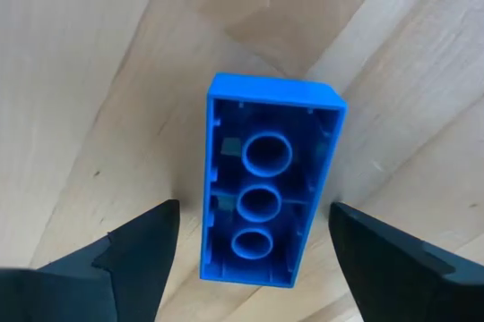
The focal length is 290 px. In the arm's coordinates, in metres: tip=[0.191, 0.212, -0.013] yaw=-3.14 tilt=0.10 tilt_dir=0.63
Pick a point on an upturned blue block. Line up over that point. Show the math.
Upturned blue block: pixel (271, 193)
Where the gripper would land: (256, 213)
Gap right in the image ≈ 0.004 m
Gap up in the image ≈ 0.016 m
Image right, in the arm's axes = (cos(yaw), sin(yaw)) = (cos(-3.14), sin(-3.14)) = (-1.000, -0.002)
Image up, in the arm's axes = (-sin(yaw), cos(yaw)) = (0.002, -1.000)
Move = gap right × image right + gap up × image up = 0.004 × (-1.000, -0.002) + 0.016 × (0.002, -1.000) = (-0.004, -0.016) m
New position = tip + move = (0.191, 0.212) + (-0.004, -0.016) = (0.187, 0.196) m
Length of the move = √((-0.004)² + (-0.016)²) = 0.016 m
Lined up before the move (within 0.02 m)? 0.016 < 0.02, so yes
